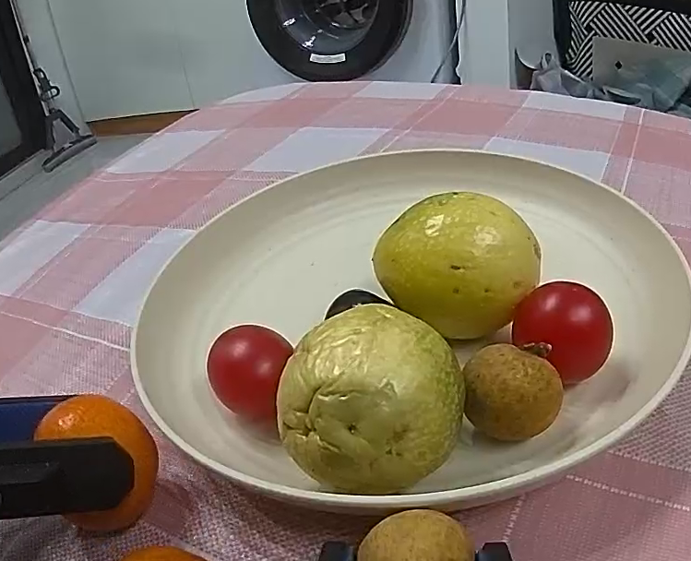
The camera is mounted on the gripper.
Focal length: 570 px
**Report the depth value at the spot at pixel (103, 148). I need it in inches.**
It's 85.6 in away.

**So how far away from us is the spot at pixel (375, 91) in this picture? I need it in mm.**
That's 461 mm.

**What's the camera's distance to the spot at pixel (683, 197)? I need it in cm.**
25.8 cm.

